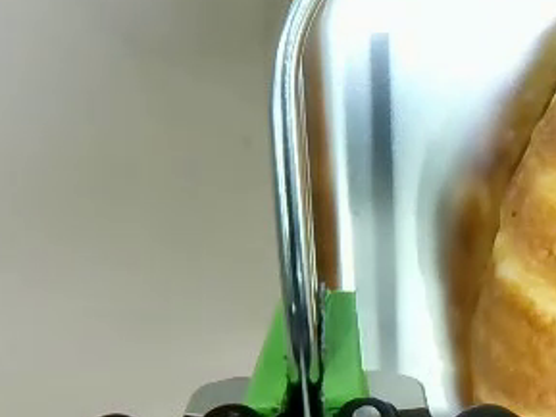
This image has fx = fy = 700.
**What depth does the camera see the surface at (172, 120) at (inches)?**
approximately 13 inches

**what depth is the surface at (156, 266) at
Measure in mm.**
approximately 340 millimetres

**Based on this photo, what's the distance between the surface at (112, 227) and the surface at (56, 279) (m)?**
approximately 0.04 metres

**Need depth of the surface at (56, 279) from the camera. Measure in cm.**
approximately 34 centimetres

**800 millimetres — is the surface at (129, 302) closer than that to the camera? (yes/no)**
yes

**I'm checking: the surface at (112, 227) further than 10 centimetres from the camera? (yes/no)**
yes

